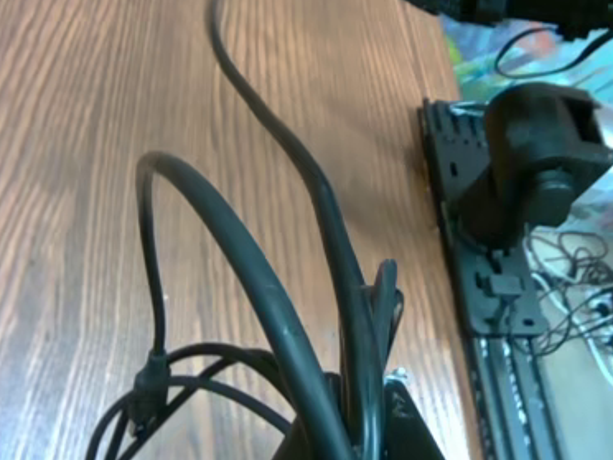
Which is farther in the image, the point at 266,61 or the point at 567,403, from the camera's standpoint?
the point at 567,403

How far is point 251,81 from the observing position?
51.0cm

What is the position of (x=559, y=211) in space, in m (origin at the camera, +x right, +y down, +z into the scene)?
(0.175, -0.012, 0.351)

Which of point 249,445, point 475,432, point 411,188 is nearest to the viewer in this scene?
point 249,445

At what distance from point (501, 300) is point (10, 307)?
1.137 feet

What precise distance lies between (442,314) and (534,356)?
8.0 cm

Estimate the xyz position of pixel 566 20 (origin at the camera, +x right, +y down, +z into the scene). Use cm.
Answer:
(13.4, -10.8, 25.9)

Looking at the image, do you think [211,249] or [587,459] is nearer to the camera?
[211,249]

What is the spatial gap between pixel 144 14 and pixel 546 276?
142.6 centimetres

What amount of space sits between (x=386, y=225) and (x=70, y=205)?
0.246 metres

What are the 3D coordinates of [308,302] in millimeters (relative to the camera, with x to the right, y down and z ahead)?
(3, 55, 411)

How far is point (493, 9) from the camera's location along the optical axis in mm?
246

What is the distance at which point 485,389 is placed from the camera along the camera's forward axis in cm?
39.0

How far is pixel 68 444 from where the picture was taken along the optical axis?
33.3cm

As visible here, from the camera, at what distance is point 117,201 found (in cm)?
41.7

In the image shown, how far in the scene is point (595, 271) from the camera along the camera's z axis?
1.611 metres

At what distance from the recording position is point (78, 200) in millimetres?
411

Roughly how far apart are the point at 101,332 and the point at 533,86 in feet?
1.091

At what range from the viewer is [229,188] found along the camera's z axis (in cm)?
44.5

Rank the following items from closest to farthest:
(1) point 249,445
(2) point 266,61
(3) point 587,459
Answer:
(1) point 249,445
(2) point 266,61
(3) point 587,459

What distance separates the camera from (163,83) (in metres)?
0.484

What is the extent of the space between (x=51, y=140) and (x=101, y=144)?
0.034 metres
